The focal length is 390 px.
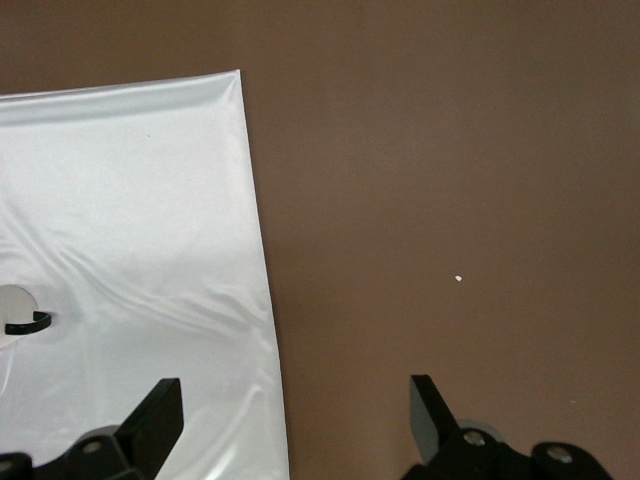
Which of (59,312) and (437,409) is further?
(59,312)

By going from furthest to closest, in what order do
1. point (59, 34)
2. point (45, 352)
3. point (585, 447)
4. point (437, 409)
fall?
point (585, 447) > point (45, 352) > point (59, 34) > point (437, 409)

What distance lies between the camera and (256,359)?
620 mm

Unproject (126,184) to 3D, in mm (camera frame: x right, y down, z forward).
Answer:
(-299, -87, 587)

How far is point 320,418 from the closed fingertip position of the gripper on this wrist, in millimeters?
527

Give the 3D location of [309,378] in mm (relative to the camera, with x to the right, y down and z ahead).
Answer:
(-21, 223, 628)

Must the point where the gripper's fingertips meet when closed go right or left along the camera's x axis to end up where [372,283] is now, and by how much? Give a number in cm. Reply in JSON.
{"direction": "right", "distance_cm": 9.0}

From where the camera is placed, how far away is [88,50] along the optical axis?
565 millimetres

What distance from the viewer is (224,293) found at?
1.995 ft

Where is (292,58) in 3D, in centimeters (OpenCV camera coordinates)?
(-4.4, -27.2, 57.2)

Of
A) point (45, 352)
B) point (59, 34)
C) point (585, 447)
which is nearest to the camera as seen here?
point (59, 34)

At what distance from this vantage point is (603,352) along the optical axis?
0.633 metres

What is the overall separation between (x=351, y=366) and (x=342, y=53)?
48.6cm

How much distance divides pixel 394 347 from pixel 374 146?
0.320 metres

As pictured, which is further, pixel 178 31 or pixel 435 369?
pixel 435 369

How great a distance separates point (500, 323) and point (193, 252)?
1.650 ft

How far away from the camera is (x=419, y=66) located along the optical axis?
1.894ft

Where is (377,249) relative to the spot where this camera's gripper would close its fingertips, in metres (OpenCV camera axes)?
(0.097, -0.047, 0.443)

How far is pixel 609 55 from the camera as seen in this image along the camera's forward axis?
0.580 meters

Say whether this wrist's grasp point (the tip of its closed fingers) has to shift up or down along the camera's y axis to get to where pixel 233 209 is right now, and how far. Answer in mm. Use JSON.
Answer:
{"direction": "up", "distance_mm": 109}

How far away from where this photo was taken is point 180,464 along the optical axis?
2.091ft

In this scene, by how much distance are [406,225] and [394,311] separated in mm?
138

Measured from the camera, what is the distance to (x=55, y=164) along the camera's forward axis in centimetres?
58.1

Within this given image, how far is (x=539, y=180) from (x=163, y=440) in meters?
0.633

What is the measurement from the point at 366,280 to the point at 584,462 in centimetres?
52.0

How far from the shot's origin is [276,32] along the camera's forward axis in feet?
1.863

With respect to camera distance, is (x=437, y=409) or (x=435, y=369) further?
(x=435, y=369)
